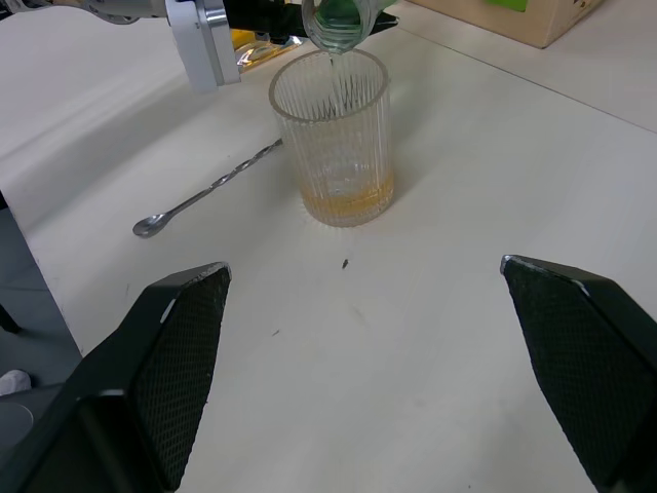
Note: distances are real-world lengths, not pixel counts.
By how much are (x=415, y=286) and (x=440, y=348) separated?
1.63 inches

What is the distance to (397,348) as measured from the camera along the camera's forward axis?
9.03 inches

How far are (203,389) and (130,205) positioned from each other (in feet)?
0.932

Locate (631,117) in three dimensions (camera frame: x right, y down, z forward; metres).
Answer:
(0.222, -0.092, 0.291)

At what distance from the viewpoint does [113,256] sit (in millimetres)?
299

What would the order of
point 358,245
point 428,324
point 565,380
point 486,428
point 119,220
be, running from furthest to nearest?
point 119,220
point 358,245
point 428,324
point 486,428
point 565,380

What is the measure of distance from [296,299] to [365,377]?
6.6 centimetres

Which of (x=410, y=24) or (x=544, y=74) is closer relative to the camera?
(x=544, y=74)

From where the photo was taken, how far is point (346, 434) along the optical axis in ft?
0.685

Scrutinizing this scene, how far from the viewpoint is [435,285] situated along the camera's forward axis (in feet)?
0.811

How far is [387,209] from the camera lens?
0.286 metres

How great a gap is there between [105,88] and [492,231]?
1.359 ft

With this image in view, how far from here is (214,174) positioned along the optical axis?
1.089 ft

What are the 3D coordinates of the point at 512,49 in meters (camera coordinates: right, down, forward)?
(0.164, -0.172, 0.355)

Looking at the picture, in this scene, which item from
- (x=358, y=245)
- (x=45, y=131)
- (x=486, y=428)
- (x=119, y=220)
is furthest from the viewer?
(x=45, y=131)

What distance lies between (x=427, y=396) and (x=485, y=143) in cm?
19.3

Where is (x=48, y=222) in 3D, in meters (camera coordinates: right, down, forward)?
(-0.229, -0.018, 0.328)

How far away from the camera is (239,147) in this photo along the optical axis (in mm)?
345

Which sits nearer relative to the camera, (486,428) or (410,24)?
(486,428)

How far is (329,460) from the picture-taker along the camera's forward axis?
0.204 metres

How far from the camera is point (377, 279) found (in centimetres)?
25.6

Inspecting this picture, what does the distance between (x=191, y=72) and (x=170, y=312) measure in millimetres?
178

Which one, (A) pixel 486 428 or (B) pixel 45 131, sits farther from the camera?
(B) pixel 45 131
